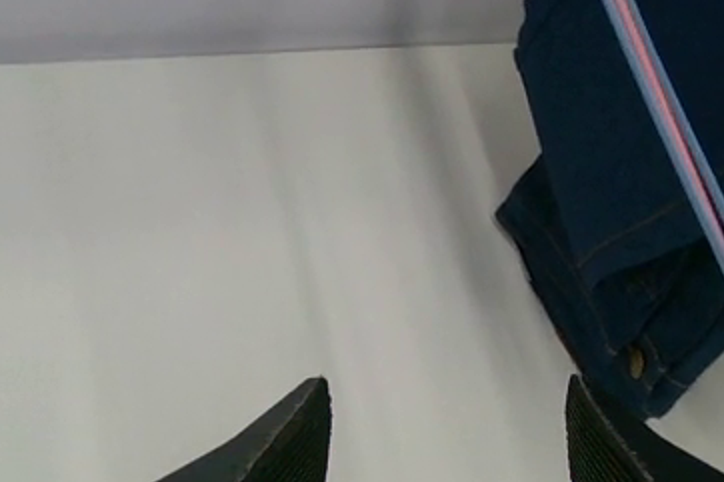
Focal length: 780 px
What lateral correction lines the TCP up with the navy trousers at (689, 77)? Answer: That's 12.4 cm to the right.
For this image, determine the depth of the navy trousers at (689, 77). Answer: Estimated at 40.2 cm.
